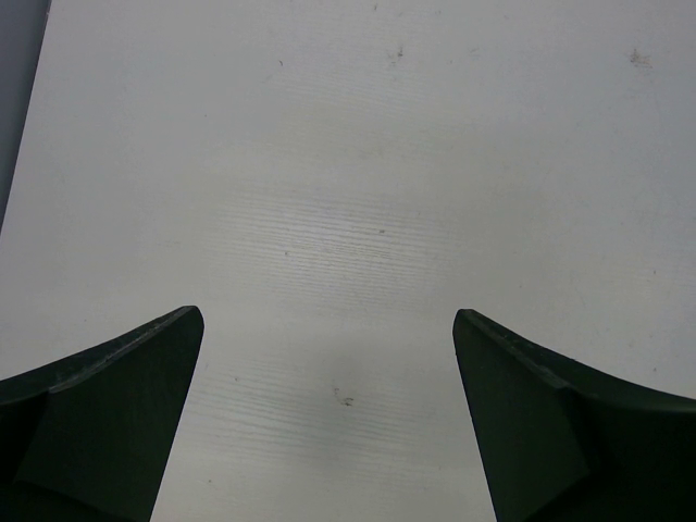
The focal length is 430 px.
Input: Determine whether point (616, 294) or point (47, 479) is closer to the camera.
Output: point (47, 479)
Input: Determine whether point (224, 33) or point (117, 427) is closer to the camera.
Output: point (117, 427)
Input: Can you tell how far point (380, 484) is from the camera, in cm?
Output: 30.4
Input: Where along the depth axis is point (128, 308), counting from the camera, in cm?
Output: 31.4
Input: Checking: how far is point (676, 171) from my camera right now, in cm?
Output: 32.6
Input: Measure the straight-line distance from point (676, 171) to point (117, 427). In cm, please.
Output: 40.3
